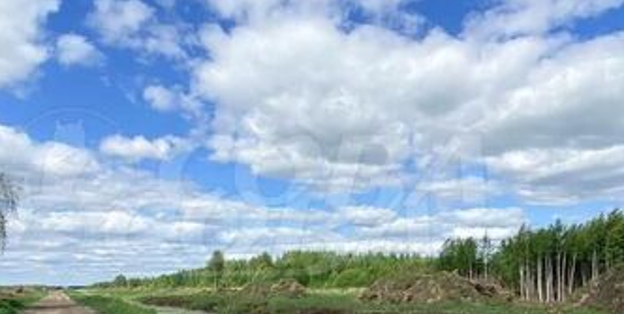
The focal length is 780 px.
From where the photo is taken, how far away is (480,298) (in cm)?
6073

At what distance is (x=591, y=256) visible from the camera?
7524cm

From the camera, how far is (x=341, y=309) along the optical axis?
54.2m

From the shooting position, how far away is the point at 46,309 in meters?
67.3

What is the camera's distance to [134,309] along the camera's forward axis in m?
49.2

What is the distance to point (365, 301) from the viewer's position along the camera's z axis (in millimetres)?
66007

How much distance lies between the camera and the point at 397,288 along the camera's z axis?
2643 inches

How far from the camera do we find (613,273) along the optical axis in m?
46.2

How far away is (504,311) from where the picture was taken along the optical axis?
4444cm

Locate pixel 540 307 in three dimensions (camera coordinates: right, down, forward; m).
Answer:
(14.86, 9.78, 49.47)

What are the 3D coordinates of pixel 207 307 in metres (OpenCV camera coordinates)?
(-10.58, 15.40, 79.68)
